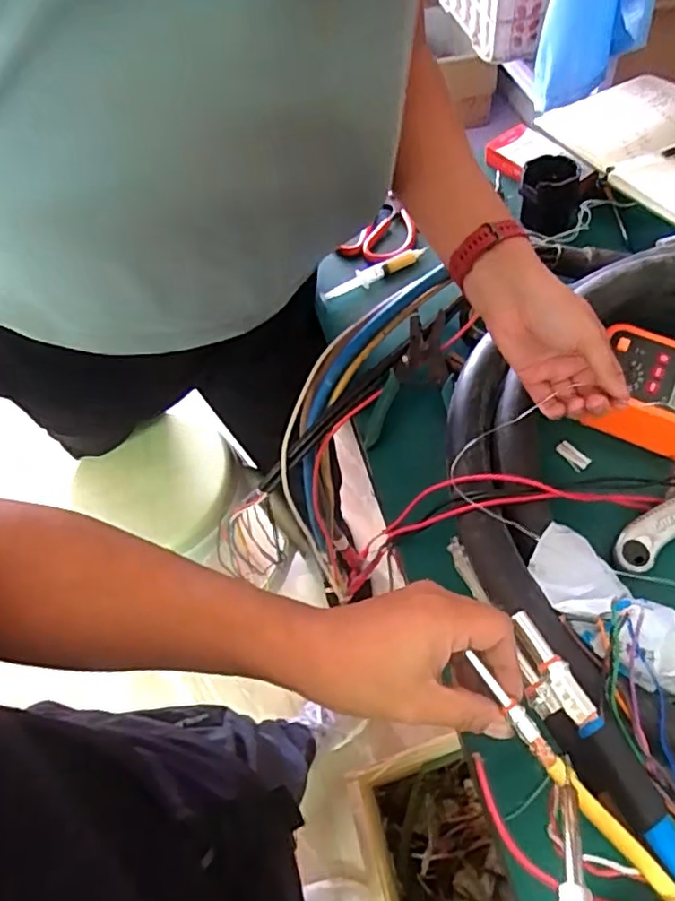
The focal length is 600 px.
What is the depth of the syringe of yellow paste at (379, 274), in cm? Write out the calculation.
Opposite edges: (321, 297), (424, 252)
Physical span ≈ 13.9 cm
Span in the image = √((424 − 321)² + (297 − 252)²) = 112 px
Distance from the camera = focal length × physical span ÷ span in the image = 600 × 13.9 ÷ 112 = 74.5 cm
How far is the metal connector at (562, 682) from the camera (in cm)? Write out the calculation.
Opposite edges: (511, 615), (591, 736)
Physical span ≈ 8.5 cm
Span in the image = √((591 − 511)² + (736 − 615)²) = 145 px
Distance from the camera = focal length × physical span ÷ span in the image = 600 × 8.5 ÷ 145 = 35.2 cm
